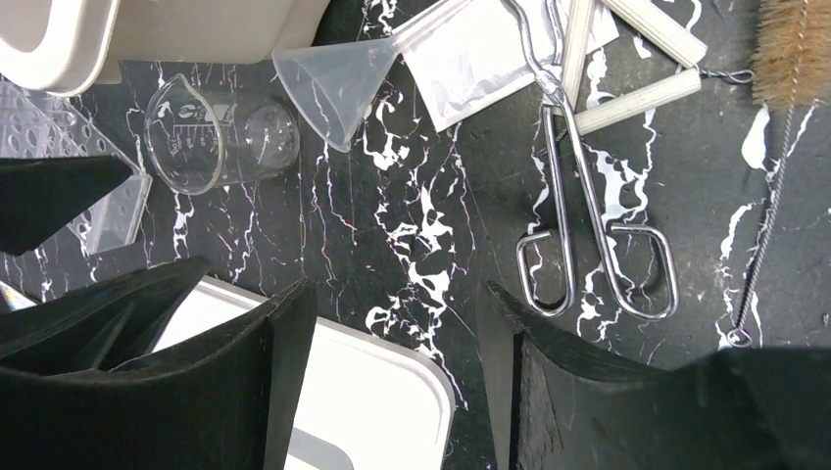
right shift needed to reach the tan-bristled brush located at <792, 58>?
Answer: yes
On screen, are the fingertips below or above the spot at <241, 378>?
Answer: above
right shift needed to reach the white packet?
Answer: yes
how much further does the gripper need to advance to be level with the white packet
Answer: 12.7cm
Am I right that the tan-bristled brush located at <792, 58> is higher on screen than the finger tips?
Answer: yes
